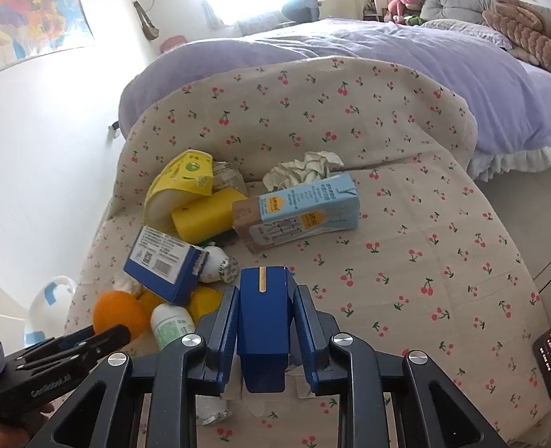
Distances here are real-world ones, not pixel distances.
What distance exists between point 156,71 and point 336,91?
0.256 meters

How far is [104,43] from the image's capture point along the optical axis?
1074 millimetres

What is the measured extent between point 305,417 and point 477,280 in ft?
0.632

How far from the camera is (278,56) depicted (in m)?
0.281

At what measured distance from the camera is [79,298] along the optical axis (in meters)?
0.277

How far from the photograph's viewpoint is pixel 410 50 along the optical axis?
31.2 cm

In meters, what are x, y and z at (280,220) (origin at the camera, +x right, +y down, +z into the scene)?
(0.005, -0.003, 0.226)

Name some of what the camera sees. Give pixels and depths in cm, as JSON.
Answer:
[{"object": "light blue carton", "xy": [298, 211], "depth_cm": 22.0}, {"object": "purple bed", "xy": [401, 45], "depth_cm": 31.9}, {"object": "small dark blue carton", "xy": [263, 317], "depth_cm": 10.0}]

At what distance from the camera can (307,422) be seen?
0.461 feet

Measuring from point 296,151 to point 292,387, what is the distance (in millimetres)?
253

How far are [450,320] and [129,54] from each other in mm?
2383

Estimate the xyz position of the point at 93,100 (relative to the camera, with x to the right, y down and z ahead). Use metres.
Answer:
(-0.972, -0.676, 0.963)

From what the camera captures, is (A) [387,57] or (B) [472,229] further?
(A) [387,57]

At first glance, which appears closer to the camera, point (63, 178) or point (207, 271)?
point (207, 271)

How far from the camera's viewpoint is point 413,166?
0.957 ft

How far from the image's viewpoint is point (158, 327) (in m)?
0.186

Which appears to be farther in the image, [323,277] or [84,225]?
[84,225]

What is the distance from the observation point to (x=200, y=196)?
28.8 cm
